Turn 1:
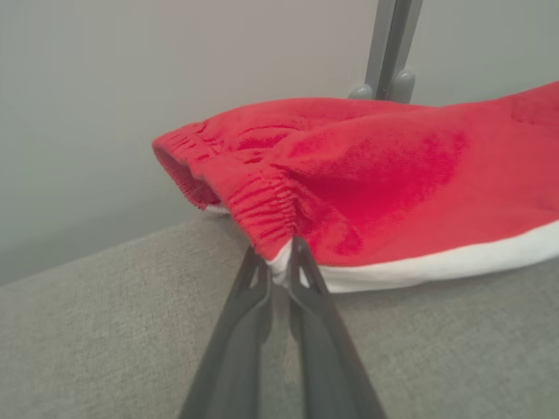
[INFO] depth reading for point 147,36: 31.0 centimeters
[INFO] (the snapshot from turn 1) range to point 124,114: 35.0 centimeters
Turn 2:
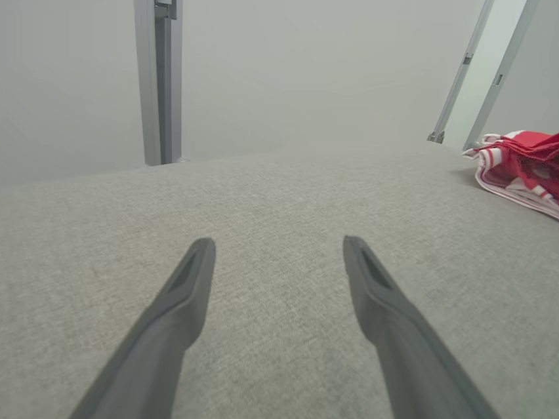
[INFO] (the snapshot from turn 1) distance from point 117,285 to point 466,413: 15.9 centimeters
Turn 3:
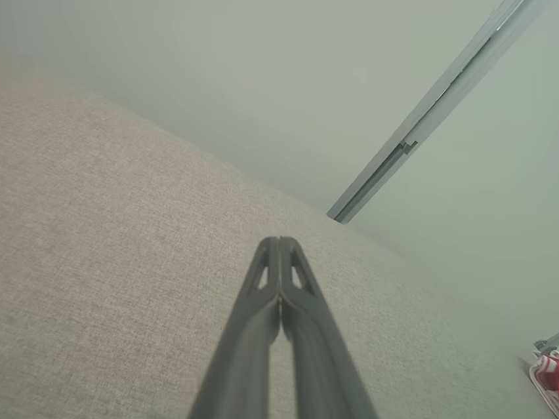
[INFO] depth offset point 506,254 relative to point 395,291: 50.1 centimeters
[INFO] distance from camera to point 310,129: 69.4 centimeters
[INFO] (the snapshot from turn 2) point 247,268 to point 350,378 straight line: 7.1 centimeters
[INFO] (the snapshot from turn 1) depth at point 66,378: 12.9 centimeters
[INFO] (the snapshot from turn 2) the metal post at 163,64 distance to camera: 52.5 centimeters
